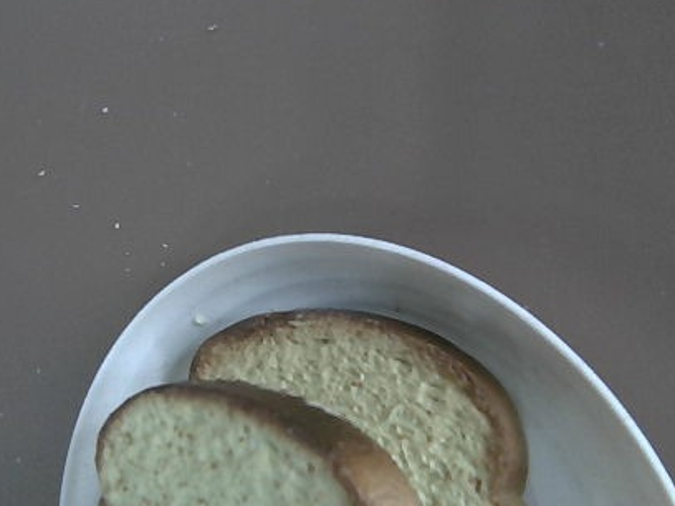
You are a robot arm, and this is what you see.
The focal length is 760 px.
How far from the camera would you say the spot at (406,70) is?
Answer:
~22 cm
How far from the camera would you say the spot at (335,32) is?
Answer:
~23 cm
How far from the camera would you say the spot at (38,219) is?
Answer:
~30 cm
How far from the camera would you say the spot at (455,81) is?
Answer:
~21 cm
